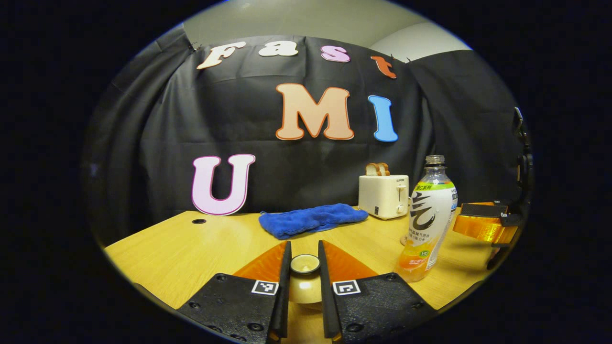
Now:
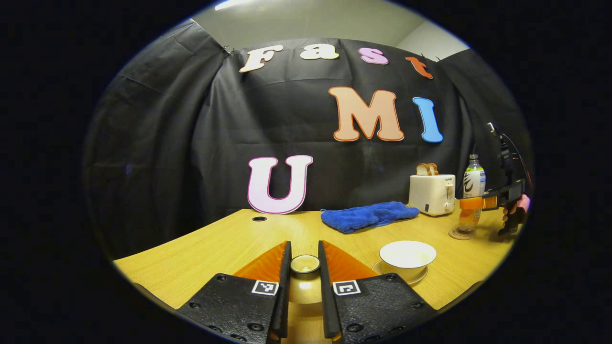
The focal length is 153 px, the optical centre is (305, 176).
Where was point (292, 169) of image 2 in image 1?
[234, 168]
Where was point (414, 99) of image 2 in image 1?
[369, 97]
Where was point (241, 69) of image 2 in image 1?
[198, 66]
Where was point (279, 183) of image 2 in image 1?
[223, 183]
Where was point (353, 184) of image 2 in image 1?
[296, 184]
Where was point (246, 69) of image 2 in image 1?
[203, 66]
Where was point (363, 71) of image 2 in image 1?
[318, 68]
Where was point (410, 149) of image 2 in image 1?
[361, 148]
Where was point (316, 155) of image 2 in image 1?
[259, 154]
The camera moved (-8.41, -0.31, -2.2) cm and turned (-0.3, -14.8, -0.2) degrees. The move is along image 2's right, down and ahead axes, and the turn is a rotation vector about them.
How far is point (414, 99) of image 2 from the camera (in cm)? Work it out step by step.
Match in image 1: (369, 97)
Lens distortion: too large to triangulate
Depth ≈ 58.1 cm
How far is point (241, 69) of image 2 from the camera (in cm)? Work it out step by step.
Match in image 1: (198, 66)
Lens distortion: too large to triangulate
Depth ≈ 66.3 cm
